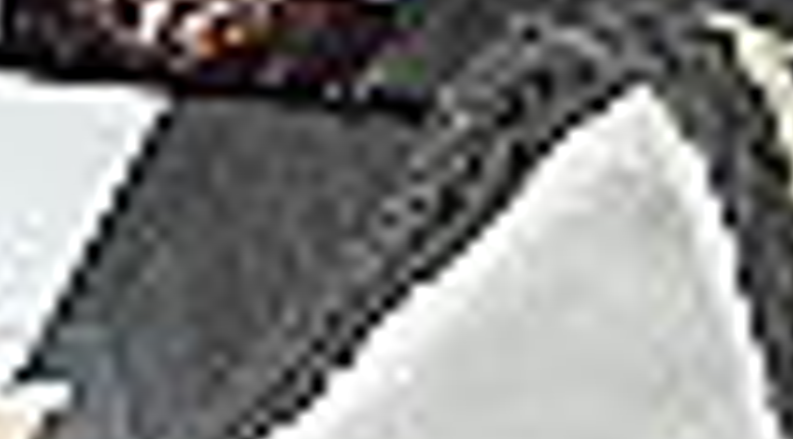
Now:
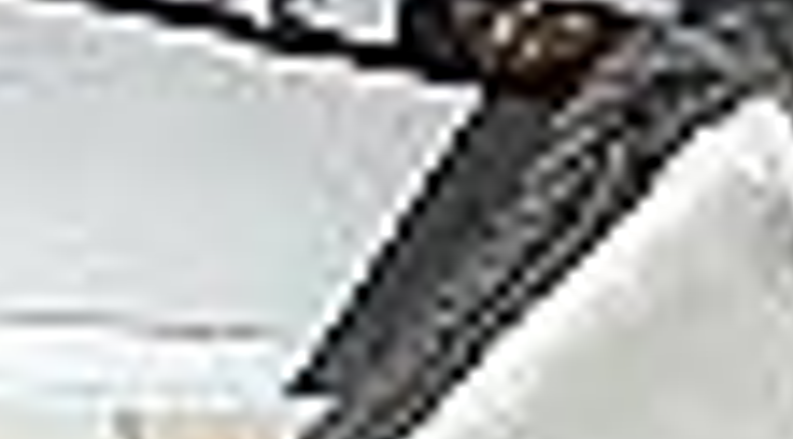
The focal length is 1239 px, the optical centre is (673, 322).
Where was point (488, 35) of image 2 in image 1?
[133, 20]
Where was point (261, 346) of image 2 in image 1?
out of view
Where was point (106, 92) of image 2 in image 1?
out of view
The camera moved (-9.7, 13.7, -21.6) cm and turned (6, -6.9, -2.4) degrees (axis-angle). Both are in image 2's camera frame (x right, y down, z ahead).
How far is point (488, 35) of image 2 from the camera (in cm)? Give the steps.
Same point in image 1: (133, 20)
Lens distortion: small
Corrected for the turn = (133, 20) rotated by (-6, 6.9, 2.4) degrees = (321, 147)
Parallax in x = 321 − 488 = -167 px
Pixels from centre = 321 − 673 = -352 px
Depth = (focal length × move right − pixels from centre × move ahead) / parallax = (1239 × (-9.7) − (-352) × (-21.6)) / (-167) = (-12018.3 − 7603.2) / (-167) = -19621.5 / (-167) = 117.5 cm
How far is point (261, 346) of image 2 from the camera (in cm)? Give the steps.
Same point in image 1: out of view, so can't triangulate
Depth ≈ 213.8 cm
